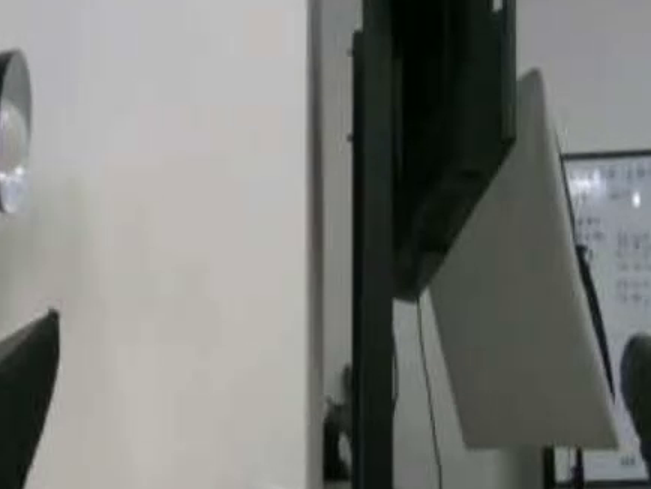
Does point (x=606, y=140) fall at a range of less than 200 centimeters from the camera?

no

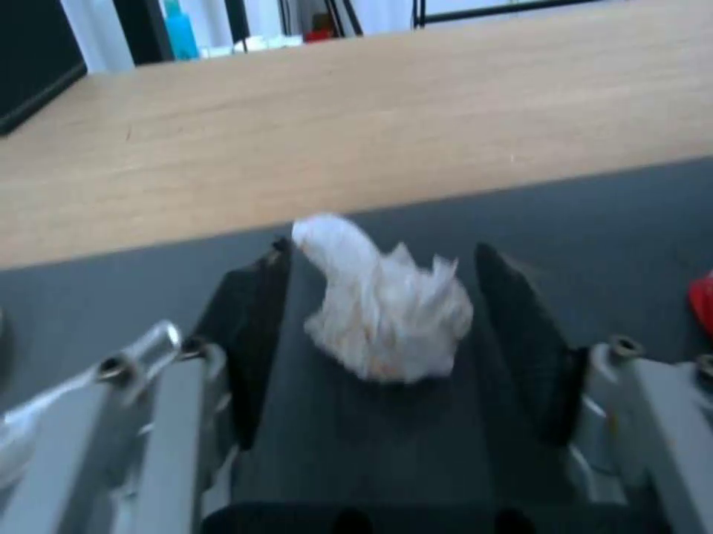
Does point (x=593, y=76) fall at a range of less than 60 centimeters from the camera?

yes

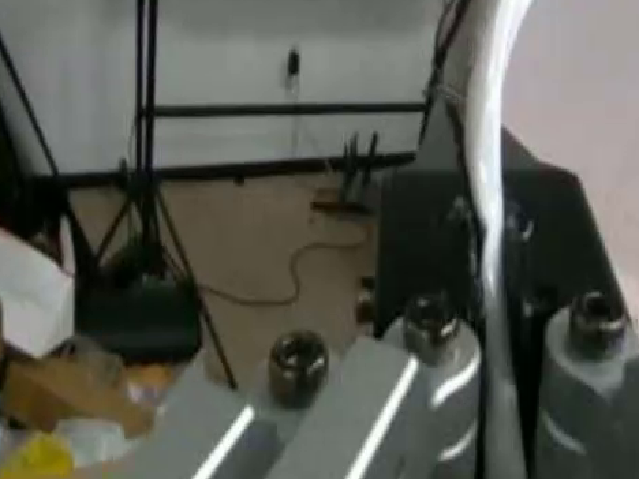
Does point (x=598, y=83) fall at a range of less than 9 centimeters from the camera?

no

